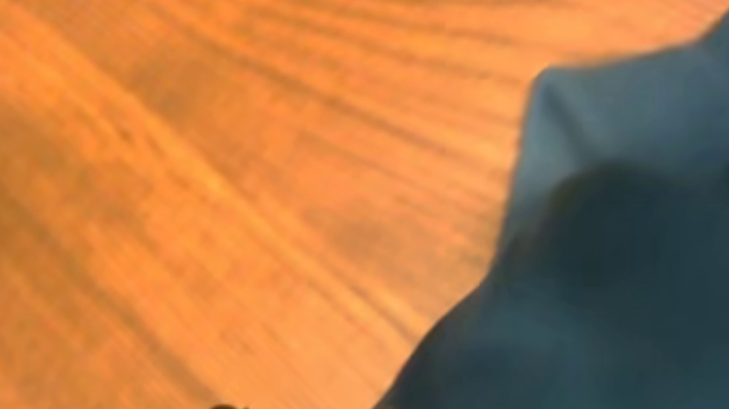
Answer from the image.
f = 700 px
1. Work out how far point 386,166 is from the camera's viewpoint.
Point 386,166 sits about 262 mm away.
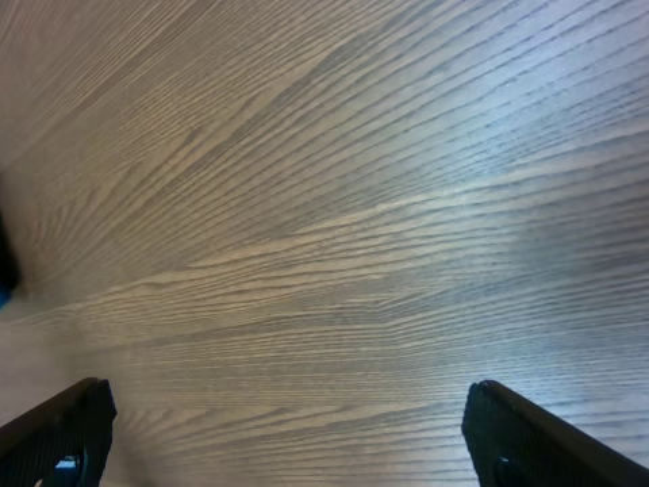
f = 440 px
2. Work out how far point 158,48 is from the camera's viewpoint.
Point 158,48 sits about 400 mm away.
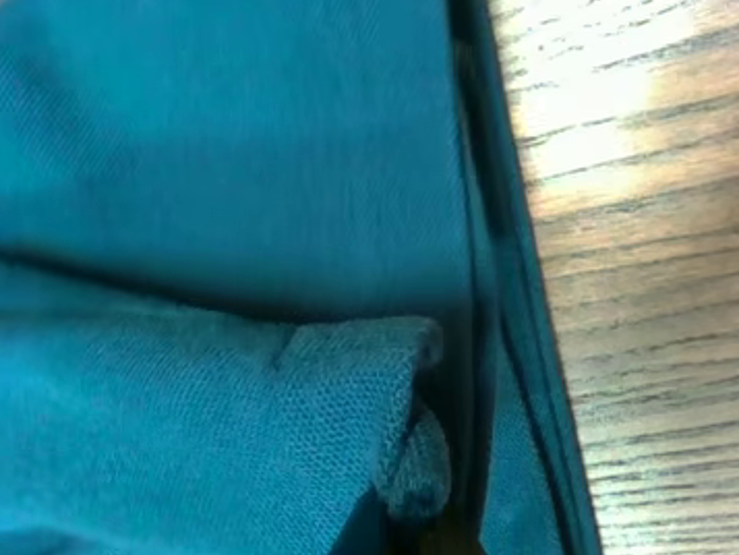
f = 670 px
3. Work out how far point 547,102 is from the camera's viewpoint.
Point 547,102 sits about 139 mm away.
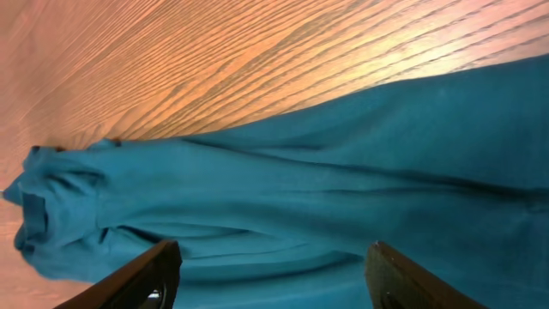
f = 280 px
4. Work out how far point 253,106 is from the camera's viewpoint.
Point 253,106 sits about 262 mm away.
